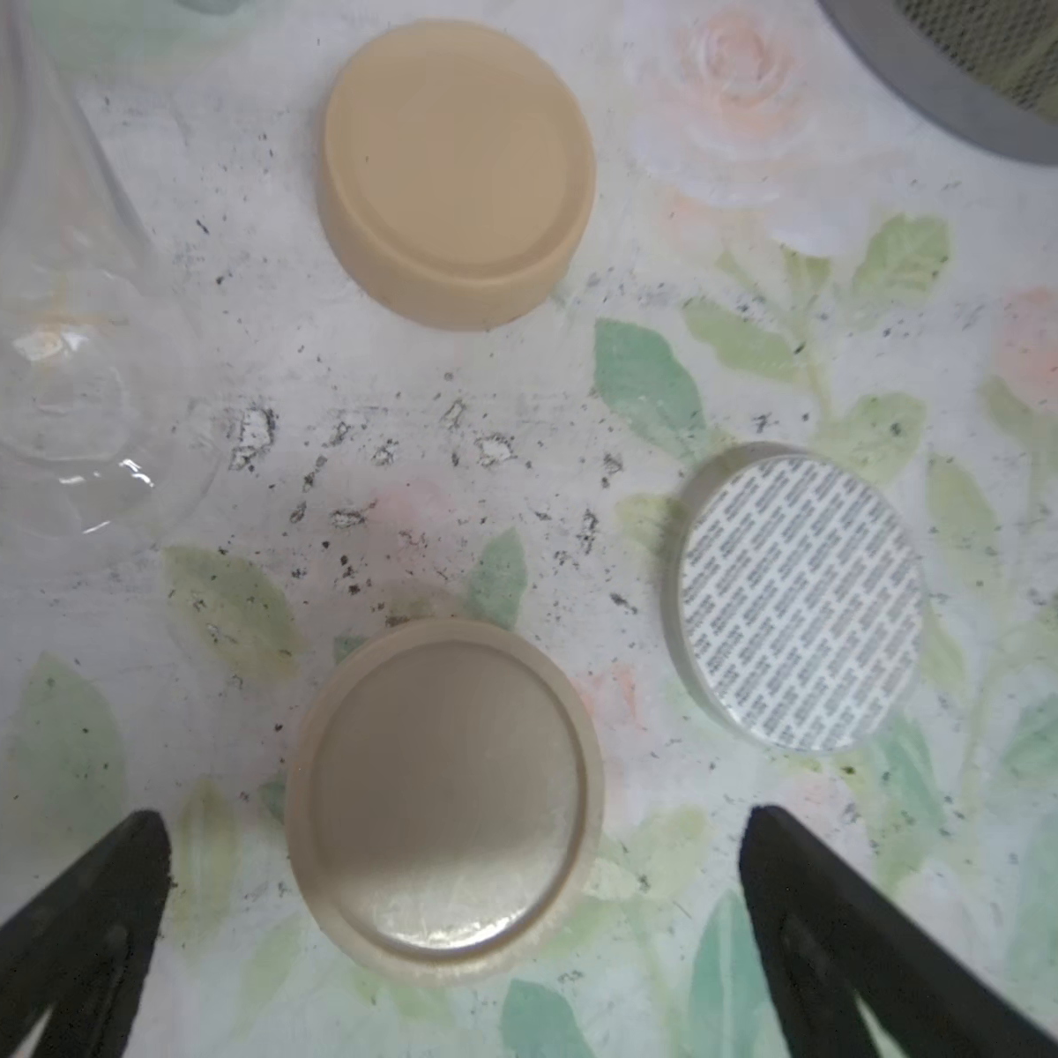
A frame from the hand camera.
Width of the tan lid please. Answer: 7.6 centimetres.
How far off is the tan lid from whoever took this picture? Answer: 14.1 centimetres.
